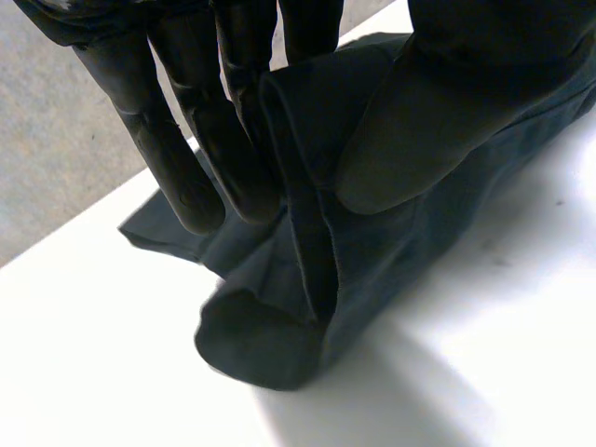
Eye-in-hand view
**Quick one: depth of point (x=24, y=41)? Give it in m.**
Point (x=24, y=41) sits about 0.585 metres away.

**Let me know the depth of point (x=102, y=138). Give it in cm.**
Point (x=102, y=138) sits about 68.2 centimetres away.

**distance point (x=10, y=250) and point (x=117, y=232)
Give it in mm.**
It's about 261 millimetres.

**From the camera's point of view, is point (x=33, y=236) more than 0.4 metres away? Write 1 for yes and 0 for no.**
1

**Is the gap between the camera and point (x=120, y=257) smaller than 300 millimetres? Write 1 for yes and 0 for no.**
0

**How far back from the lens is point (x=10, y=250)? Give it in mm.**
The depth is 671 millimetres.

